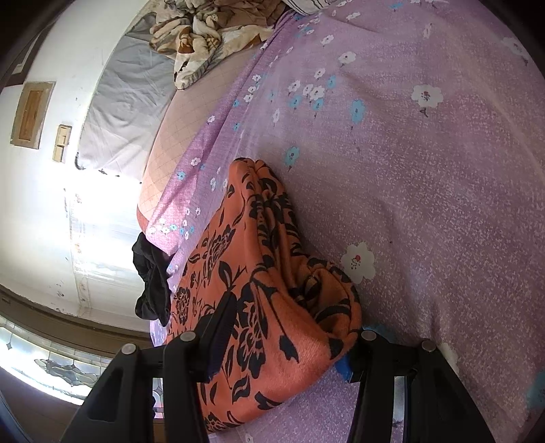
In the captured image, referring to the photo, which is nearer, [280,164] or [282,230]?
[282,230]

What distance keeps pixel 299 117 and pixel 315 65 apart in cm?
8.6

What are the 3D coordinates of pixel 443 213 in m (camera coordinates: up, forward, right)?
(0.011, 0.068, 0.072)

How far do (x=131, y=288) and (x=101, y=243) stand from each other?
34.1cm

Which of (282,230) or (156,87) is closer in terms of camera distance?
(282,230)

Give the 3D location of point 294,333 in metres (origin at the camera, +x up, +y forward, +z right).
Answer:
(-0.037, 0.076, 0.007)

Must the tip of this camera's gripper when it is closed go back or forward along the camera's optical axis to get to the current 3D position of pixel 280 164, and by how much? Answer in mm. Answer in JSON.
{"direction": "forward", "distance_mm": 76}

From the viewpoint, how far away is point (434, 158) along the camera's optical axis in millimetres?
74

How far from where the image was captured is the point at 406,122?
0.291 feet

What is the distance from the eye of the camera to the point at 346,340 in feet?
0.238

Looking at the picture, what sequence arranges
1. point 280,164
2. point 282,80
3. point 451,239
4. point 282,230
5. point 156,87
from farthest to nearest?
point 156,87 → point 282,80 → point 280,164 → point 282,230 → point 451,239

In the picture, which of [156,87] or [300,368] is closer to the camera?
[300,368]

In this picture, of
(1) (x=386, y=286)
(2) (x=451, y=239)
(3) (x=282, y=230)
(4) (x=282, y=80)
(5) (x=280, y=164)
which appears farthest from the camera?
(4) (x=282, y=80)

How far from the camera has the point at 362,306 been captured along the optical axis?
3.82 inches

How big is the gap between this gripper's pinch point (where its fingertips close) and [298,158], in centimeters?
12.4

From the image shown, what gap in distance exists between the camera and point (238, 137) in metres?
0.364

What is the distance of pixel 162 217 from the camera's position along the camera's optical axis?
564 millimetres

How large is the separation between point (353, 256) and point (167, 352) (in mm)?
102

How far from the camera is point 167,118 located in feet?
1.612

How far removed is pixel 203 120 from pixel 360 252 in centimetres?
52.3

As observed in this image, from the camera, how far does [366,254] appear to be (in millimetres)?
103

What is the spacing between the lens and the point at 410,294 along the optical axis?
0.076 m

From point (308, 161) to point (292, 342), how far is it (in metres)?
0.143

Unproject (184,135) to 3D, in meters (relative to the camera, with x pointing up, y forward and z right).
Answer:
(0.282, 0.475, -0.249)

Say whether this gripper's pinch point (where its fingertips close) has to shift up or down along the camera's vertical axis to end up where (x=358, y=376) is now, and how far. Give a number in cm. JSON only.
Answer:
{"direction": "down", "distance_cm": 1.8}

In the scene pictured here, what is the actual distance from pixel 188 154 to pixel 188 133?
63 mm

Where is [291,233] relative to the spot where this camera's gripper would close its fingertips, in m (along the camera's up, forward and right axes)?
(0.041, 0.012, 0.009)
